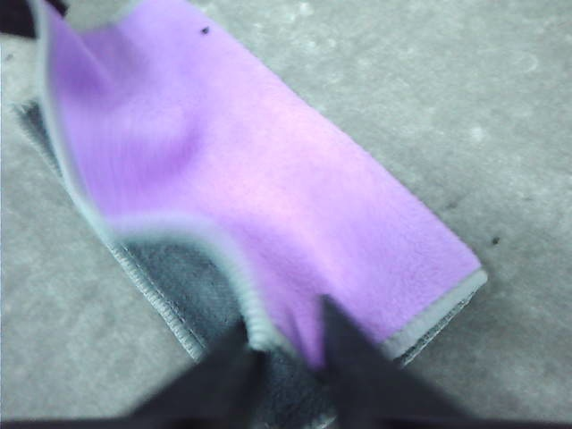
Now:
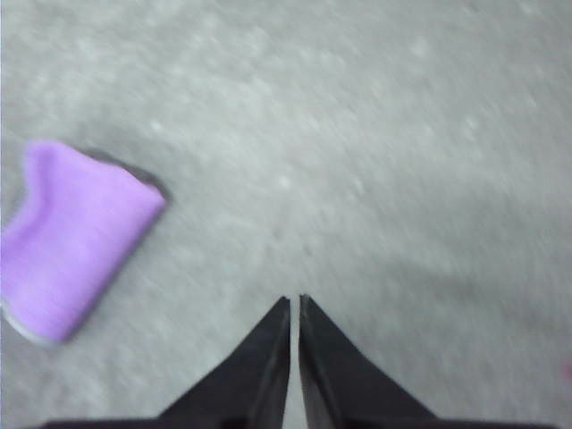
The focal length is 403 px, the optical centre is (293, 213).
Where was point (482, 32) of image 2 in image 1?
out of view
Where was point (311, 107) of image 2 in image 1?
[534, 43]
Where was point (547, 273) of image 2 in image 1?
out of view
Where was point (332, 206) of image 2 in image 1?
[545, 186]
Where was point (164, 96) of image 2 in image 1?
out of view
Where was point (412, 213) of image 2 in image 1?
out of view
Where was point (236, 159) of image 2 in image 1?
[410, 82]
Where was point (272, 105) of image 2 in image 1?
[476, 25]
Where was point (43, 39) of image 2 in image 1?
out of view
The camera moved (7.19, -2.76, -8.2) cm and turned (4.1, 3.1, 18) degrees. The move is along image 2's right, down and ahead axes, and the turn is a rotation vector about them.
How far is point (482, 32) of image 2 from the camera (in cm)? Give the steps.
Match in image 1: out of view, so can't triangulate
Estimated depth ≈ 31.3 cm
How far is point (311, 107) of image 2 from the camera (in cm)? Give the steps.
Match in image 1: (534, 43)
Lens distortion: small
With the camera's turn undone = (534, 43) rotated by (-4.1, -3.1, -18) degrees = (443, 21)
Shift in x = 443 - 311 = 132 px
Pixels from centre = 443 - 293 = 150 px
Depth = (focal length · move right - pixels from centre · move ahead) / shift = (403 · 7.19 - 150 · (-8.2)) / 132 = (2897.57 - (-1230)) / 132 = 4127.57 / 132 = 31.3 cm
